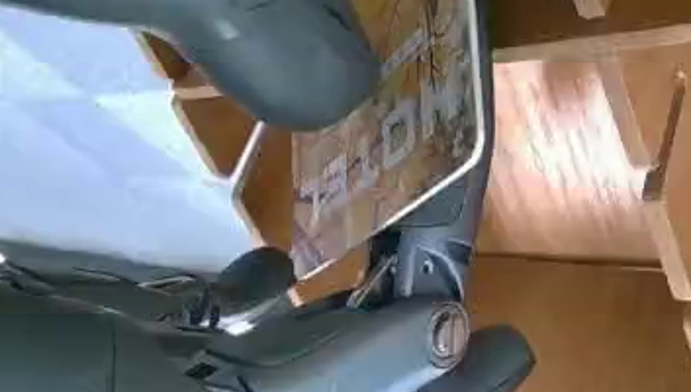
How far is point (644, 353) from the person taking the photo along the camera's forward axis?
0.785 ft

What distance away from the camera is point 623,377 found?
0.239 meters

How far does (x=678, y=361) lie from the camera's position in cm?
23.2

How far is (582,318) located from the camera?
0.839 ft

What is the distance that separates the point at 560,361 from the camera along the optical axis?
25.3cm

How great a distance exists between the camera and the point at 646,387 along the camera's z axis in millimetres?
234

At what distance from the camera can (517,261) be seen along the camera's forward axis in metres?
0.278
